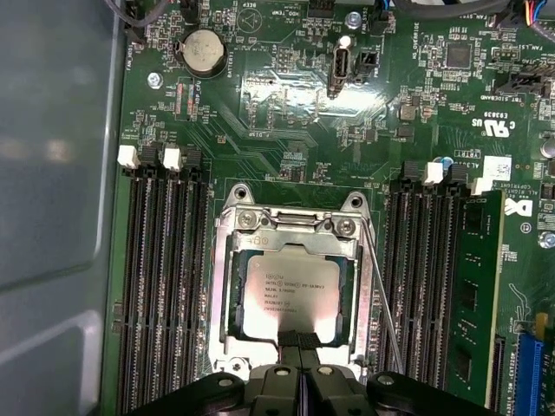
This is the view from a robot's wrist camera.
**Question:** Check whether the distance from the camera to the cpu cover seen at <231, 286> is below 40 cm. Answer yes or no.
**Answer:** yes

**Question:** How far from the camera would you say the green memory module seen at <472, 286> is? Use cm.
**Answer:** 14.6 cm

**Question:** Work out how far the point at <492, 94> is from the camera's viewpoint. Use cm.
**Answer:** 16.4 cm

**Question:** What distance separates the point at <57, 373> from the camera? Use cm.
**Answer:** 14.4 cm

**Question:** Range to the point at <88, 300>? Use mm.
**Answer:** 156 mm

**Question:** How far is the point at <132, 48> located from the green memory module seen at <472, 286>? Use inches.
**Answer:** 7.6 in

